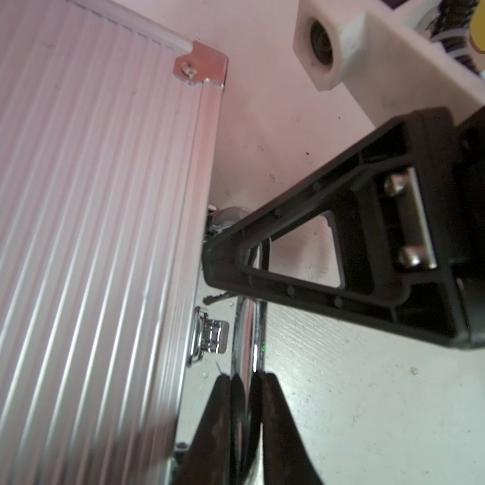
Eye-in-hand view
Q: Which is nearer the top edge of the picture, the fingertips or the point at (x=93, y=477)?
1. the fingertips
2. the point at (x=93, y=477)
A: 1. the fingertips
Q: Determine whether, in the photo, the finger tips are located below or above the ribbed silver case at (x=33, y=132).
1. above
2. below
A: 2. below
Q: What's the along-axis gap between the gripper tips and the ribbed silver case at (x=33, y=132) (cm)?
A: 1.9 centimetres
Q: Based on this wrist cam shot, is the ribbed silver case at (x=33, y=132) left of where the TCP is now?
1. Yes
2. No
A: 1. Yes
